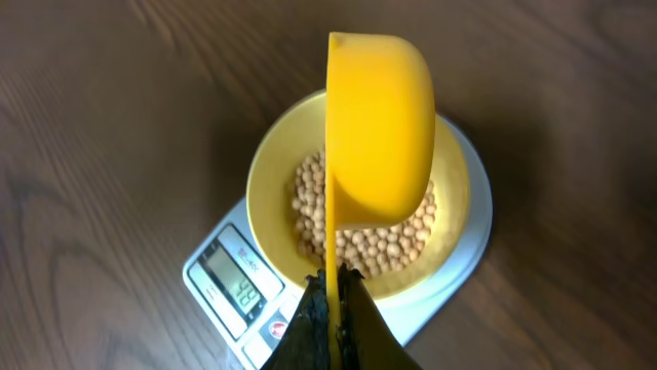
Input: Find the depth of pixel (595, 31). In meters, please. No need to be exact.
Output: Around 0.25 m
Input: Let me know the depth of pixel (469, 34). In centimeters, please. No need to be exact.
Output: Around 28 cm
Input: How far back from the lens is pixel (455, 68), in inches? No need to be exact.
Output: Around 11 in
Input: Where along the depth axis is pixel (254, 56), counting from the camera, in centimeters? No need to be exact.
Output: Around 32 cm
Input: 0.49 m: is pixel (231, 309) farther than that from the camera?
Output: Nope
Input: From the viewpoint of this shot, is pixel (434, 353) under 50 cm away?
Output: Yep
